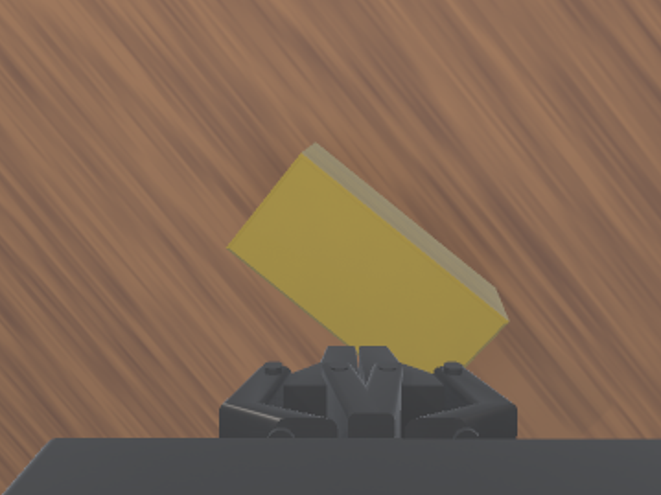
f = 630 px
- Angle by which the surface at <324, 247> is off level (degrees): 0
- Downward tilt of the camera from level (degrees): 73
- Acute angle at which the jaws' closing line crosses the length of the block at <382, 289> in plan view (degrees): 38
